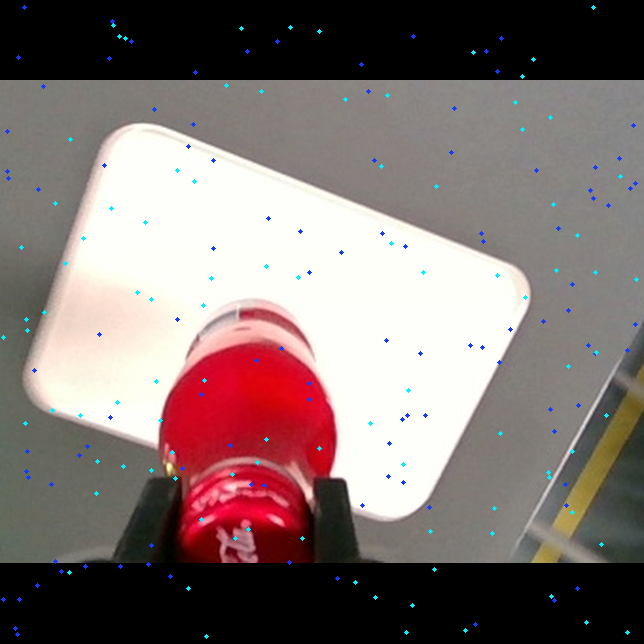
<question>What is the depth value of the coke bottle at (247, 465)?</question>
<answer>15.9 cm.</answer>
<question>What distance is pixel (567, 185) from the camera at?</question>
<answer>61.0 cm.</answer>
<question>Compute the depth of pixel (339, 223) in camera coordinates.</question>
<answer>59.1 cm.</answer>
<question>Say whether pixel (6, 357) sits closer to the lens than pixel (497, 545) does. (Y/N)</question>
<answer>Y.</answer>
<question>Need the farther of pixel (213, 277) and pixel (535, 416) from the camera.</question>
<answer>Pixel (535, 416).</answer>
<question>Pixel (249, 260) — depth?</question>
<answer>59.1 cm.</answer>
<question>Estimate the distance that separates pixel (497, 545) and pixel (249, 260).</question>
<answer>37.4 cm.</answer>
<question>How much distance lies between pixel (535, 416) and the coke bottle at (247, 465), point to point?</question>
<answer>56.7 cm.</answer>
